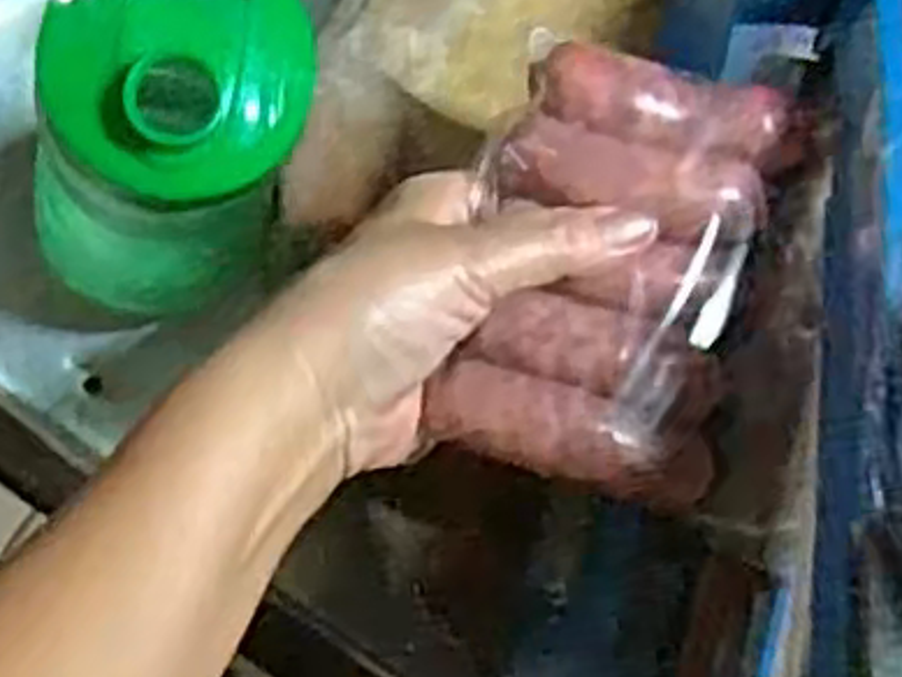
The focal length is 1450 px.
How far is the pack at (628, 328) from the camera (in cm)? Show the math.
Edges: (666, 67), (551, 479)
Actual size ≈ 12.8 cm
Size in pixels = √((666 - 551)² + (479 - 67)²) = 428 px
Distance from the camera = focal length · actual size / size in pixels = 1450 · 12.8 / 428 = 43.4 cm
